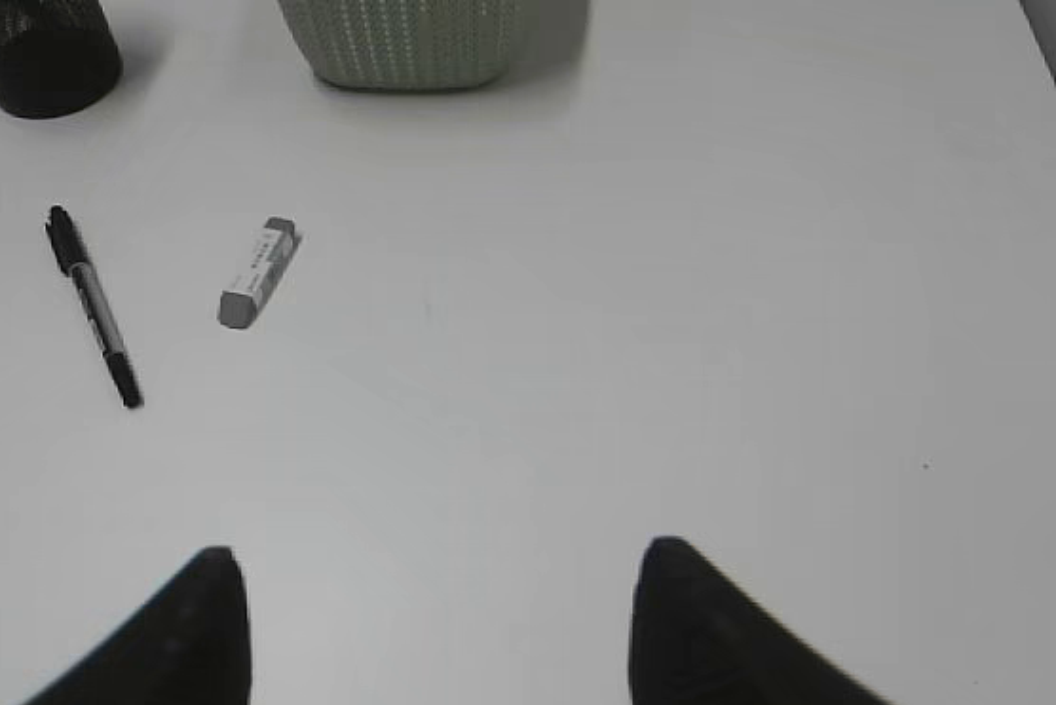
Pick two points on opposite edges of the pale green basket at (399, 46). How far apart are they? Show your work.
True span ≈ 12.2 cm
Edges: (299, 45), (521, 45)
Span in the image = 521 − 299 = 222 px
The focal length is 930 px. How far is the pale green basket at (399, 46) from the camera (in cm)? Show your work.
Distance from the camera = focal length × true span / span in the image = 930 × 12.2 / 222 = 51.1 cm
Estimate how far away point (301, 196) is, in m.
0.49
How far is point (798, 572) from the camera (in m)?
0.35
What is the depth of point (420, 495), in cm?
38.0
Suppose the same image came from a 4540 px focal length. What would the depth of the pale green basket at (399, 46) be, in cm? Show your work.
Distance from the camera = focal length × true span / span in the image = 4540 × 12.2 / 222 = 249.5 cm
